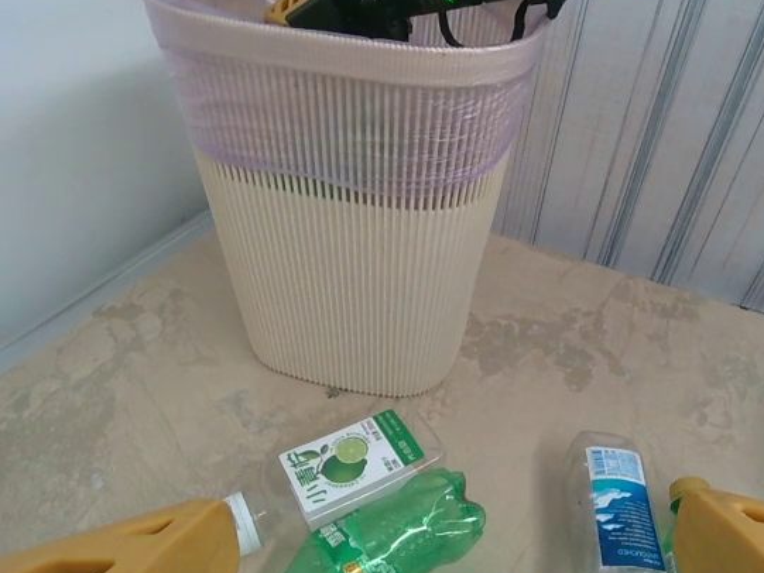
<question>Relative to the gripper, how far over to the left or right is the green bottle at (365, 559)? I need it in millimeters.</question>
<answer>left 50 mm</answer>
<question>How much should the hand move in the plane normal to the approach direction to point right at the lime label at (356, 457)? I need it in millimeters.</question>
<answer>left 67 mm / down 193 mm</answer>
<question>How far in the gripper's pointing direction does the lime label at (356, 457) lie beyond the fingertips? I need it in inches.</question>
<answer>roughly 9.5 in</answer>
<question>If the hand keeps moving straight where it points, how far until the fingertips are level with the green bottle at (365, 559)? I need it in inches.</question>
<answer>roughly 6.3 in</answer>
